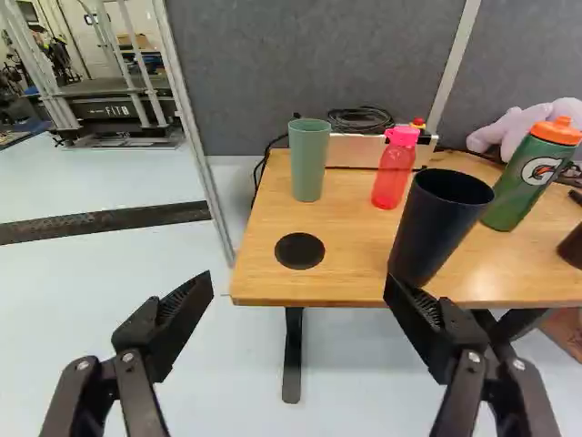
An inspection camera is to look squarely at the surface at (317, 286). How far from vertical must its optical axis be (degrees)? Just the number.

0

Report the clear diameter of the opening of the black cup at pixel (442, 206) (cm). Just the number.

8.3

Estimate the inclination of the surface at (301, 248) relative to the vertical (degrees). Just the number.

89

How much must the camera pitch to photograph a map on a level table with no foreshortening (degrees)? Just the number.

51

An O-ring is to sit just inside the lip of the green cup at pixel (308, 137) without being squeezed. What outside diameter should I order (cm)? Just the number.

8.5

